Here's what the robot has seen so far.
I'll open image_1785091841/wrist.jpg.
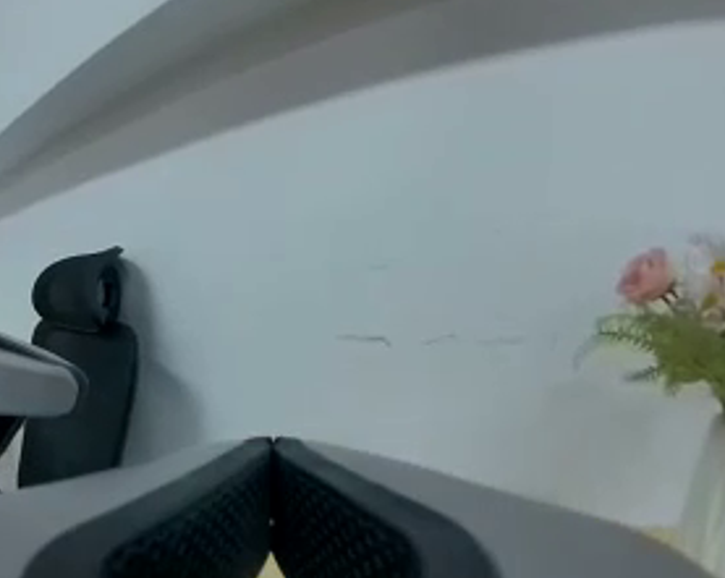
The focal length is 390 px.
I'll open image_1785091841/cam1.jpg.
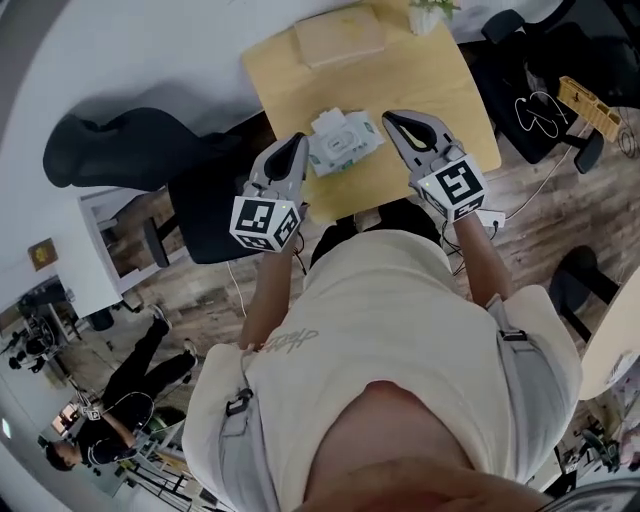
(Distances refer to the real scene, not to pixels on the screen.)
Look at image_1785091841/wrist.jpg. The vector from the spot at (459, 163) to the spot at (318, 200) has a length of 203 mm.
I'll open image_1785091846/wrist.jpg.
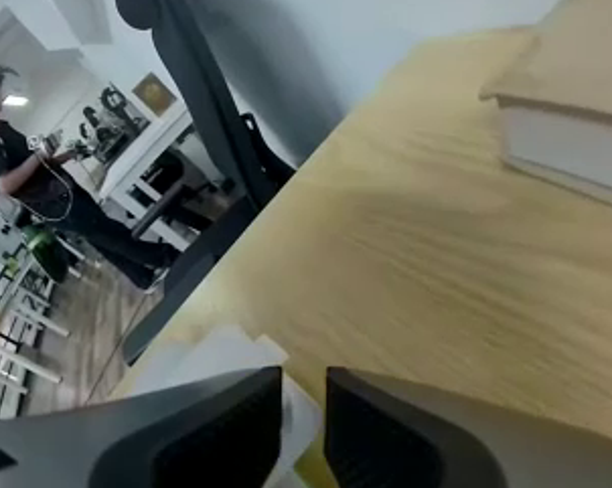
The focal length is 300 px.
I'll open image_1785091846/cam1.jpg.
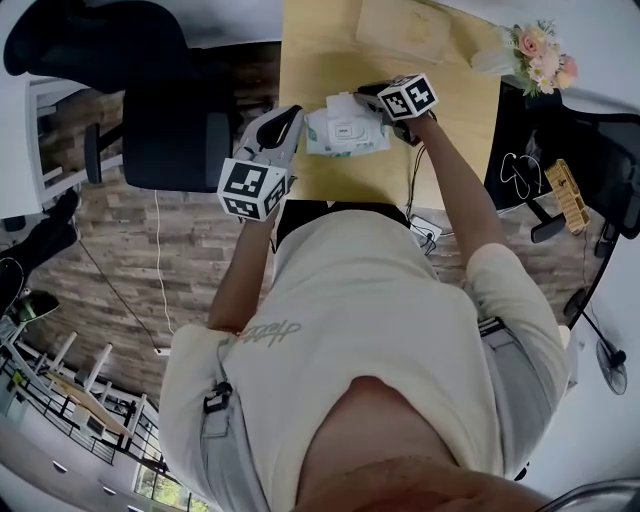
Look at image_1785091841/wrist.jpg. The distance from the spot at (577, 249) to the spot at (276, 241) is 411 mm.
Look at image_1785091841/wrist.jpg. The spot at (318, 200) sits 559 mm from the camera.
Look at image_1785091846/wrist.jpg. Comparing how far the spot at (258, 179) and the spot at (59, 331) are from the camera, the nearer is the spot at (258, 179).
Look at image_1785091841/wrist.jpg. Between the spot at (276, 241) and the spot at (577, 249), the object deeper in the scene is the spot at (276, 241).
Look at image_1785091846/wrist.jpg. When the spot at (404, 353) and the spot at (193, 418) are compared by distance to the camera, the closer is the spot at (193, 418).
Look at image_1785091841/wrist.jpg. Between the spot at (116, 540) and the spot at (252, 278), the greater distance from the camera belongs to the spot at (252, 278).
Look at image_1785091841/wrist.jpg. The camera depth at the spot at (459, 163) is 482 mm.
